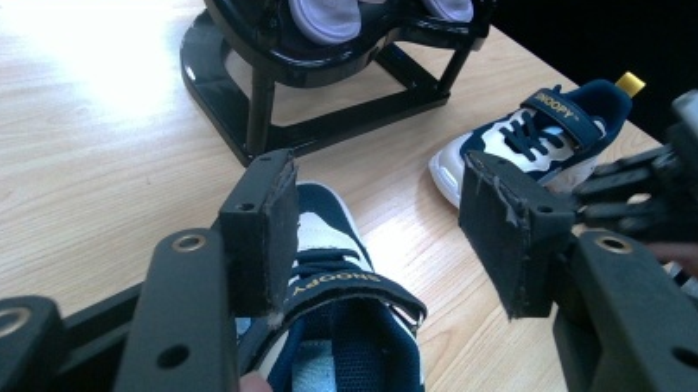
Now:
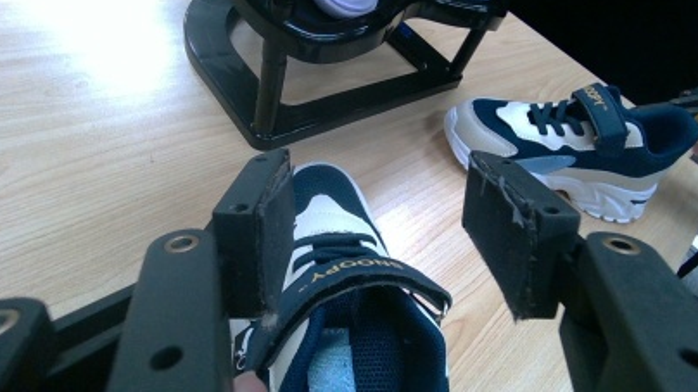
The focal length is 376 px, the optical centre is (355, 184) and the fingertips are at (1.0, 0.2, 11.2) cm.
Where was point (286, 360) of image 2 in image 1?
[266, 372]
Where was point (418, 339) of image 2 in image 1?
[395, 348]
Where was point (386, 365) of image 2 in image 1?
[367, 374]
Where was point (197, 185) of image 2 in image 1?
[191, 205]
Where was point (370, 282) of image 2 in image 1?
[348, 294]
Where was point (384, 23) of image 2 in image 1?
[367, 48]
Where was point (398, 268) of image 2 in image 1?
[375, 281]
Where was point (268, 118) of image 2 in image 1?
[260, 139]
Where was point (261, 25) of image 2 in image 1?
[249, 54]
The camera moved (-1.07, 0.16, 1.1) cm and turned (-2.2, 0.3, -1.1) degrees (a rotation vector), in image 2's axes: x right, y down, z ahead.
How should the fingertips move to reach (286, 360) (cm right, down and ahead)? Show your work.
Same point in image 1: (266, 372)
Lens distortion: small
With the camera's turn undone = (266, 372) rotated by (2.2, -0.3, 1.1) degrees = (262, 353)
Parallax in x = 262 - 286 = -24 px
Pixels from centre = 262 - 355 = -93 px
Depth = (focal length · move right - pixels from centre · move ahead) / parallax = (376 · (-1.07) - (-93) · 1.1) / (-24) = (-402.32 - (-102.3)) / (-24) = -300.02 / (-24) = 12.5 cm
Right of the camera = (x - centre x) · depth / focal length = (286 - 355) · 12.5 / 376 = -2.3 cm
Down from the camera = (y - centre y) · depth / focal length = (360 - 184) · 12.5 / 376 = 5.9 cm
From the fingertips = (right, down, depth) - fingertips = (-2.3, 5.9, 12.5) - (1.0, 0.2, 11.2) = (-3.3, 5.7, 1.3) cm
Between the fingers? no
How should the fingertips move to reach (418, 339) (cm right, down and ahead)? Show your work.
Same point in image 1: (395, 348)
Lens distortion: small
With the camera's turn undone = (395, 348) rotated by (2.2, -0.3, 1.1) degrees = (389, 332)
Parallax in x = 389 - 418 = -29 px
Pixels from centre = 389 - 355 = 34 px
Depth = (focal length · move right - pixels from centre · move ahead) / parallax = (376 · (-1.07) - 34 · 1.1) / (-29) = (-402.32 - 37.4) / (-29) = -439.72 / (-29) = 15.2 cm
Right of the camera = (x - centre x) · depth / focal length = (418 - 355) · 15.2 / 376 = 2.5 cm
Down from the camera = (y - centre y) · depth / focal length = (339 - 184) · 15.2 / 376 = 6.3 cm
From the fingertips = (right, down, depth) - fingertips = (2.5, 6.3, 15.2) - (1.0, 0.2, 11.2) = (1.5, 6.1, 4.0) cm
Between the fingers? no
